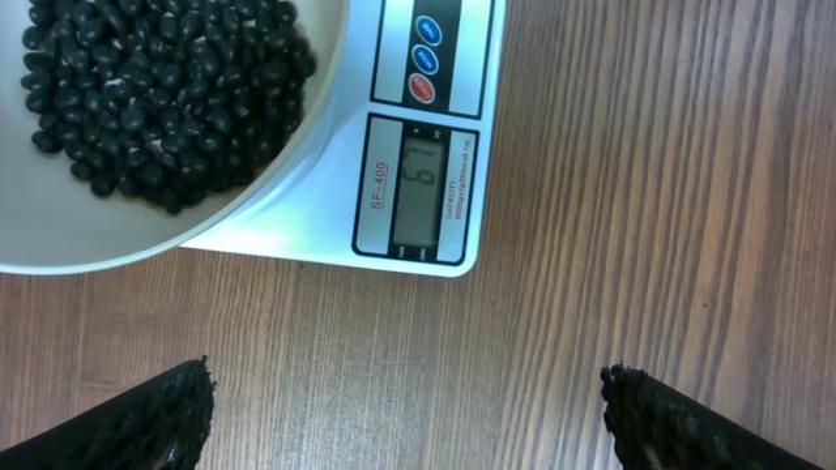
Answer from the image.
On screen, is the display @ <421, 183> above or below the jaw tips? above
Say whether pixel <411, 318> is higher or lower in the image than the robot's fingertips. higher
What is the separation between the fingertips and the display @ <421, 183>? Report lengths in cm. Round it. 12
